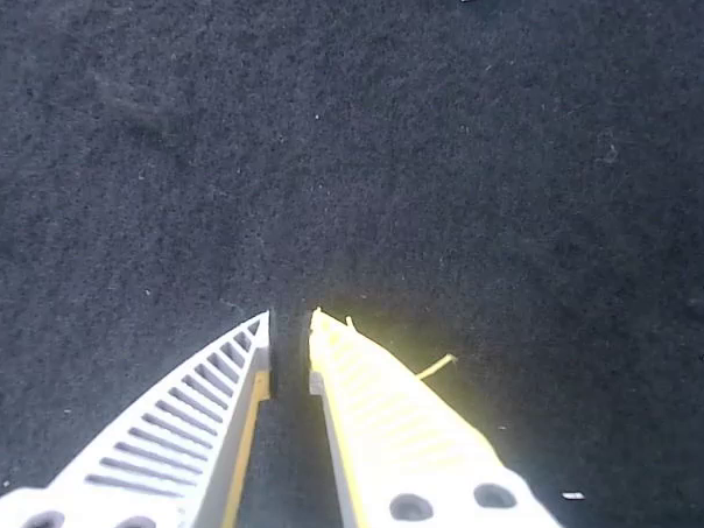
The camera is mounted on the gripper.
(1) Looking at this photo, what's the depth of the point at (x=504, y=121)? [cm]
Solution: 14.9
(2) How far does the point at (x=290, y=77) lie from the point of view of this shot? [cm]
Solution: 15.5
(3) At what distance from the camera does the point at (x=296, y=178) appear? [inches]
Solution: 5.8
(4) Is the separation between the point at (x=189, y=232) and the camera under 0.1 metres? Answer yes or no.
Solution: no
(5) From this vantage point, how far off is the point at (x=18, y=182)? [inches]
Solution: 5.9
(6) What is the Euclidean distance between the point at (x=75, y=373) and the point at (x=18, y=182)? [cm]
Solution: 5.9
